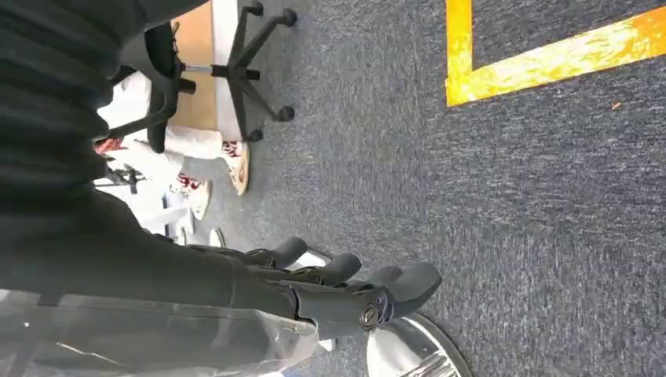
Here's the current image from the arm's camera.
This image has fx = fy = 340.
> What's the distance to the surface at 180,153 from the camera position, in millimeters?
1652
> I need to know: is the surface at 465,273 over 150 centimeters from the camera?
No
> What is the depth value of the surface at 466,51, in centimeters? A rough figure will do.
68
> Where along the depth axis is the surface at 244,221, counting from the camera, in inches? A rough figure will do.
73
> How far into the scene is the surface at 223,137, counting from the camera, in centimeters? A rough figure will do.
181
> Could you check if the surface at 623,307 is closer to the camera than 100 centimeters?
Yes
